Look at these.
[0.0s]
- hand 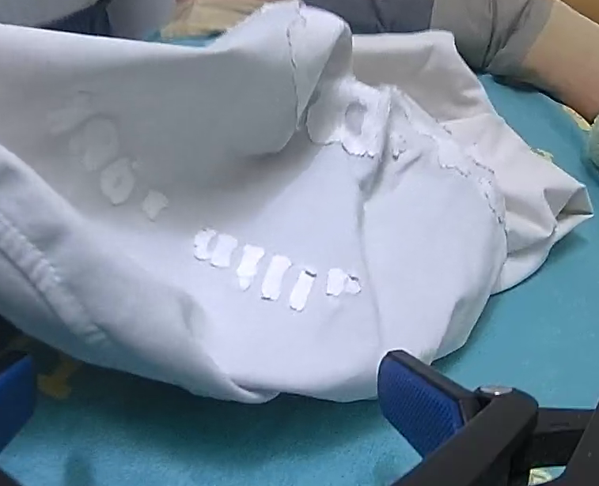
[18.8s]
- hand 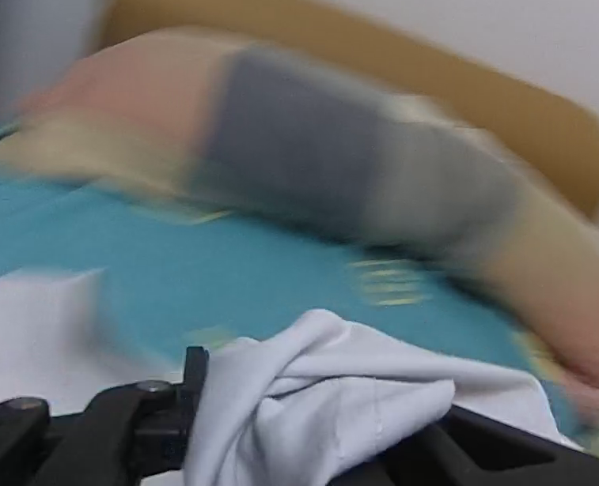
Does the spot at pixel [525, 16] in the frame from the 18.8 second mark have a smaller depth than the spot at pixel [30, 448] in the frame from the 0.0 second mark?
no
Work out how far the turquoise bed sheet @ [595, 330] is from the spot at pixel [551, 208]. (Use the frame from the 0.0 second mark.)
around 7.9 centimeters
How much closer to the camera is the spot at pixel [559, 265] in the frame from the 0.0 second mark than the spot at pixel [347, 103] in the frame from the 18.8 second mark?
19.0 centimeters
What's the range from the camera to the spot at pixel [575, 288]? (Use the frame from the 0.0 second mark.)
around 32.1 centimeters
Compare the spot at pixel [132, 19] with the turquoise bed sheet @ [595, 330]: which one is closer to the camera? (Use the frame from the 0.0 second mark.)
the turquoise bed sheet @ [595, 330]
